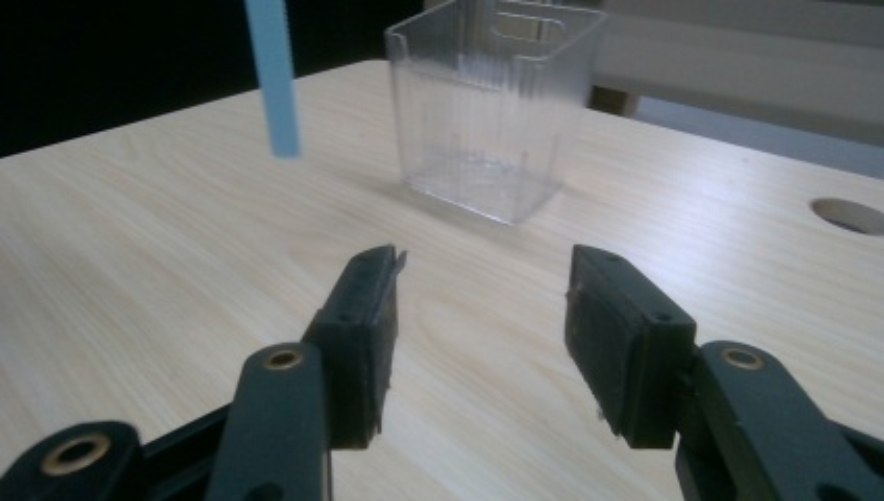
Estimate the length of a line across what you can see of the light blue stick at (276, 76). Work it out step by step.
Physical span ≈ 1.2 cm
Endpoints: (260, 79), (293, 75)
Span in the image = √((293 − 260)² + (79 − 75)²) = 33 px
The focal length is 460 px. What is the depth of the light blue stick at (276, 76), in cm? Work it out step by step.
Depth = focal length × physical span / span in the image = 460 × 1.2 / 33 = 16.7 cm
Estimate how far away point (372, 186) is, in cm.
33.7
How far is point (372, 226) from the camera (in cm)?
29.5
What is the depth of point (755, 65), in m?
1.415
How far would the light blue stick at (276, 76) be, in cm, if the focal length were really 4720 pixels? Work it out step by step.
Depth = focal length × physical span / span in the image = 4720 × 1.2 / 33 = 171.6 cm
